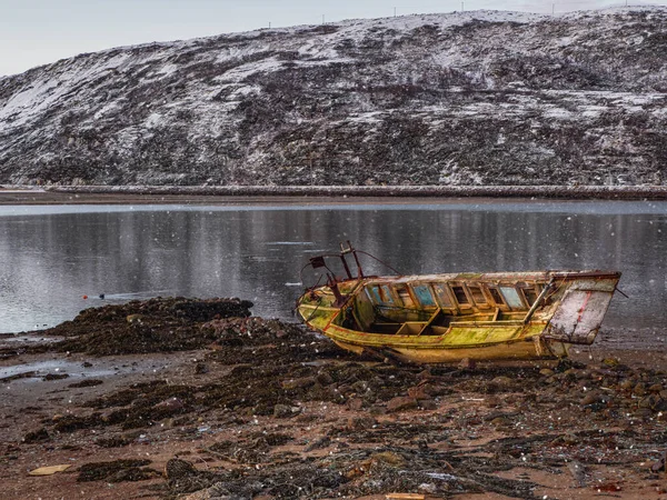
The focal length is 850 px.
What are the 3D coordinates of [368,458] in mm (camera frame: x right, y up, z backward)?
(463, -2753, -11219)

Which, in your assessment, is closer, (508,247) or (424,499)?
(424,499)

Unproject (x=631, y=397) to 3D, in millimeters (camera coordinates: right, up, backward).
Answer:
(5288, -2609, -15047)

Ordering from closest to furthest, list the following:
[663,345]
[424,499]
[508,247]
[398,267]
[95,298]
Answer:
[424,499], [663,345], [95,298], [398,267], [508,247]

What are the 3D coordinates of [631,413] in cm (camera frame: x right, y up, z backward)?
(489, -269, -1392)

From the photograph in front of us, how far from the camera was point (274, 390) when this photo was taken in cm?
1656

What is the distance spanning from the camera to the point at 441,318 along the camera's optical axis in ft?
68.6

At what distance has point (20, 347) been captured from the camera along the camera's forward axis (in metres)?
22.1

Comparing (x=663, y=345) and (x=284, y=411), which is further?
(x=663, y=345)

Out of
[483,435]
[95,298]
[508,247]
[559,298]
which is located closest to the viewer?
[483,435]

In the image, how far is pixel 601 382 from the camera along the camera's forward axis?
16.2 meters

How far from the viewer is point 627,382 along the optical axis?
15.8 m

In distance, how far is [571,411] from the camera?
14.2 m

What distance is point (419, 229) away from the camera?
192 feet

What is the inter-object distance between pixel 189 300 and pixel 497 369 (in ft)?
39.1

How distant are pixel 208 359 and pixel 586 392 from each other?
9.20 m

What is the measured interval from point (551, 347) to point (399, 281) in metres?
4.94

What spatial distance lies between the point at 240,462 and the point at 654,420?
6.60 metres

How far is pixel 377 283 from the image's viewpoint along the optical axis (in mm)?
21719

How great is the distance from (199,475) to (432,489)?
336 cm

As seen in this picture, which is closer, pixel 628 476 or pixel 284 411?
pixel 628 476

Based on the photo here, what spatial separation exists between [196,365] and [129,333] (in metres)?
3.41

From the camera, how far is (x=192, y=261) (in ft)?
135
